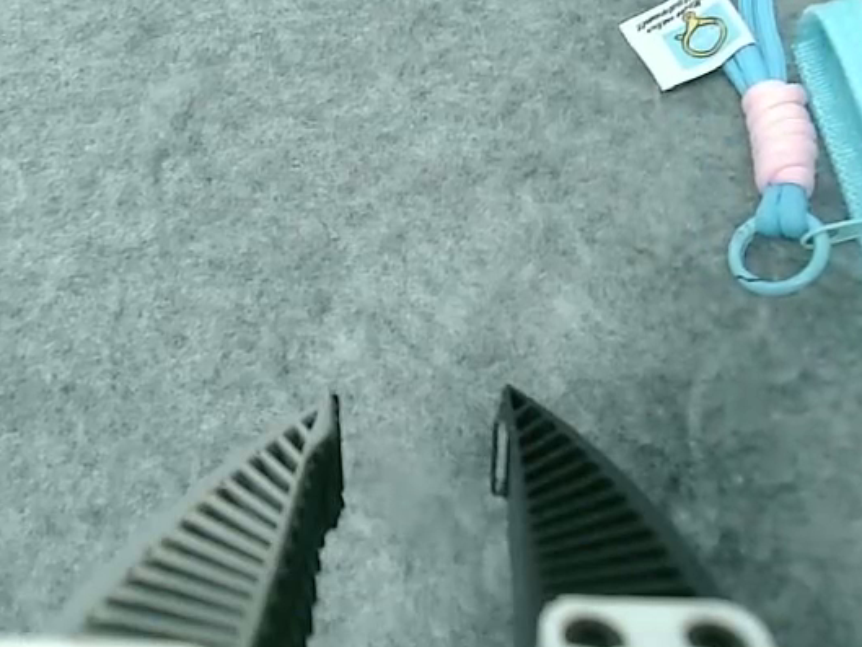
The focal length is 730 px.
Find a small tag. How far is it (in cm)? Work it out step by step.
Pixel: (694, 31)
Endpoints: (644, 62), (732, 6)
Size in the image = sqrt((732 - 644)^2 + (62 - 6)^2) = 104 px
True size ≈ 3.0 cm
Distance = focal length * true size / size in the image = 730 * 3.0 / 104 = 21.1 cm
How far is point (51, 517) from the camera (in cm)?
19.1
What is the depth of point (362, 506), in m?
0.18
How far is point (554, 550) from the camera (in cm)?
9.3
